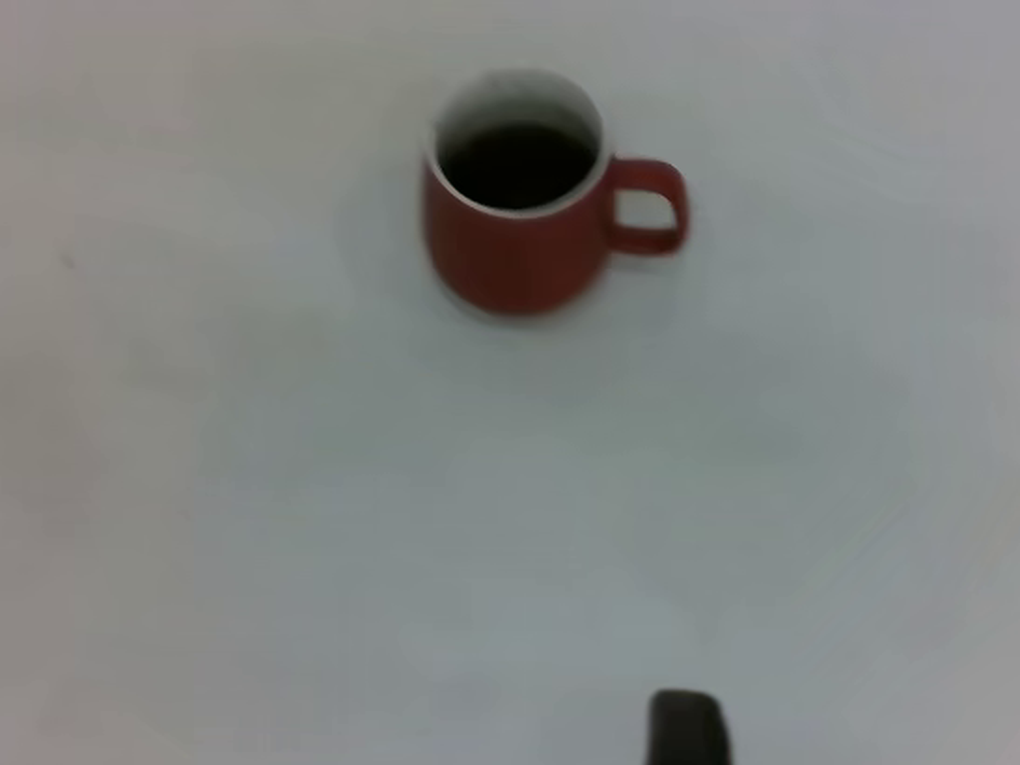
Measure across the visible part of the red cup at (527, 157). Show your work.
Physical span ≈ 10.7 cm
Edge pixels: (487, 74), (588, 284)
Span in the image = √((588 - 487)² + (284 - 74)²) = 233 px
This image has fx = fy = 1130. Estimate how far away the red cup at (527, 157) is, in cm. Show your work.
Distance from the camera = focal length × physical span / span in the image = 1130 × 10.7 / 233 = 51.9 cm
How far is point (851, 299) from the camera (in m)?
0.582
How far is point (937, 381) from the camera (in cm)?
56.6
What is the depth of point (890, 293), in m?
0.584
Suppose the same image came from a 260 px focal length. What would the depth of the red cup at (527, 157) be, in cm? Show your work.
Distance from the camera = focal length × physical span / span in the image = 260 × 10.7 / 233 = 11.9 cm
